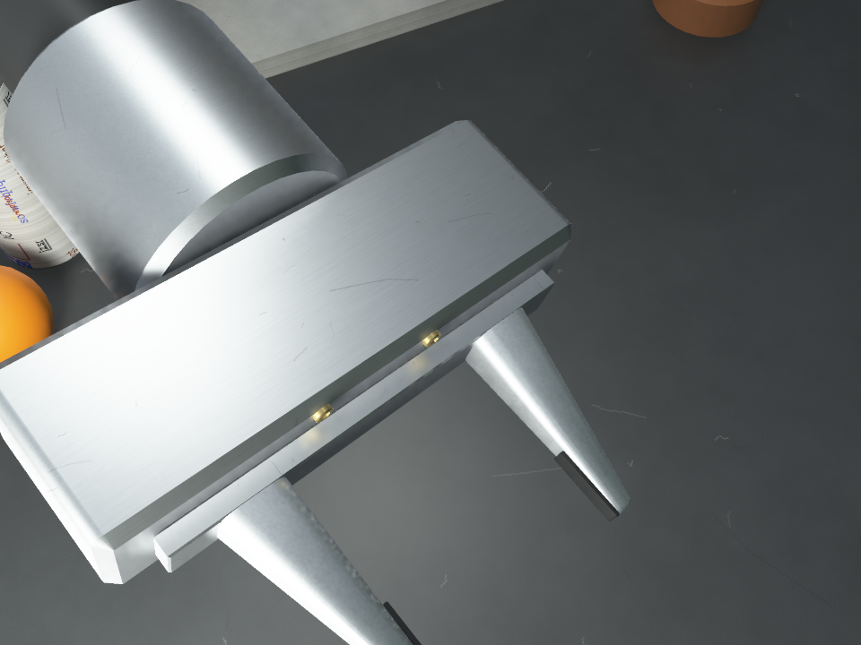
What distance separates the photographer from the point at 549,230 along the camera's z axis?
0.234 meters

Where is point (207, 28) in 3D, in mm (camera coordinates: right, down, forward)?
(-58, -77, 227)

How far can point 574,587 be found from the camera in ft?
1.391

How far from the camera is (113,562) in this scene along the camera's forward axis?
0.587 ft

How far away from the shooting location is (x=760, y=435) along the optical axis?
1.519ft

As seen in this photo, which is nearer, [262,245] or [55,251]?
[262,245]

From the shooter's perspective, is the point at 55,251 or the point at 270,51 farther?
the point at 270,51

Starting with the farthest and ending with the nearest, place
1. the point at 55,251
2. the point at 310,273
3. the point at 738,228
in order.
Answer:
the point at 738,228
the point at 55,251
the point at 310,273

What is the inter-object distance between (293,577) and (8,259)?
1.318 feet

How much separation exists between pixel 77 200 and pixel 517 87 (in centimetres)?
41.8

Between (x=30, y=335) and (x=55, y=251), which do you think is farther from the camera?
(x=55, y=251)

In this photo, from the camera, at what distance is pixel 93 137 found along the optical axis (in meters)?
0.204

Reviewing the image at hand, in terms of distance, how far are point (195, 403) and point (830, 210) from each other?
1.527 ft

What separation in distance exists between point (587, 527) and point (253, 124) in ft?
0.987

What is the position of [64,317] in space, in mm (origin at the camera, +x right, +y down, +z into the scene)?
(-207, -3, 492)

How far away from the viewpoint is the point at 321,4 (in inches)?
23.31

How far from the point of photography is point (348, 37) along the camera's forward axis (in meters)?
0.583

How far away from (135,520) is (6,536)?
1.010 feet

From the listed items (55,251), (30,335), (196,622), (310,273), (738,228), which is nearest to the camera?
(310,273)

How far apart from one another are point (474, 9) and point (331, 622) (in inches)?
20.38

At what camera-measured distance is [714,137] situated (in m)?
0.562

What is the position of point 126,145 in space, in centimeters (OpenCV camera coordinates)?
(-7.1, -4.1, 20.2)

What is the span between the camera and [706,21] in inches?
23.15
